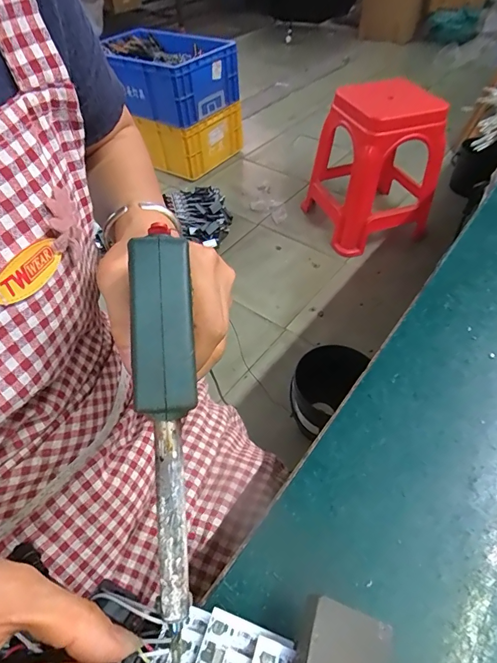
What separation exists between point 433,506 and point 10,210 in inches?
10.90

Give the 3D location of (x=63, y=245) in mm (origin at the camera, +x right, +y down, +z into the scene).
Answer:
(-96, -45, 204)

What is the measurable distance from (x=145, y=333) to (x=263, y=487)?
203mm

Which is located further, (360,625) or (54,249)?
(54,249)

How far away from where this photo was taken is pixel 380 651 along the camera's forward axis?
159 mm

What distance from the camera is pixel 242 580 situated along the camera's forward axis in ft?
0.69

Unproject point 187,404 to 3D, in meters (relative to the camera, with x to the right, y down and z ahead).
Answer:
(-0.026, 0.031, 0.168)

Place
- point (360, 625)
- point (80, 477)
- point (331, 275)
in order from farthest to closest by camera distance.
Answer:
point (331, 275) > point (80, 477) > point (360, 625)

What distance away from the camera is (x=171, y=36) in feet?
5.86

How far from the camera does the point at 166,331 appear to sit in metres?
0.17

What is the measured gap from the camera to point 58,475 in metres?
0.27

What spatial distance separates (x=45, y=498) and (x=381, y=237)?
1542 mm

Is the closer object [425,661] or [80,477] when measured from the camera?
[425,661]

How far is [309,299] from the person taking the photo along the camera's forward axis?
135.1cm

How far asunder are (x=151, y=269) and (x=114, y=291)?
61 mm

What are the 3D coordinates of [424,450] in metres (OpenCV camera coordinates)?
(0.114, 0.077, 0.253)

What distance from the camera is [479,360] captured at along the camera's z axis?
0.30 meters

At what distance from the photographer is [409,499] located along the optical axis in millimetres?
234

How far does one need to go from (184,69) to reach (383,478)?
1.69 m

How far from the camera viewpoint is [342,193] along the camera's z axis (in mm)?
1455

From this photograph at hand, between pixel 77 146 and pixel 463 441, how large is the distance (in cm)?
30.4

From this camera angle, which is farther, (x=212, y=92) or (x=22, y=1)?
(x=212, y=92)

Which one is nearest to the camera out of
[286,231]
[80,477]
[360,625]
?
[360,625]
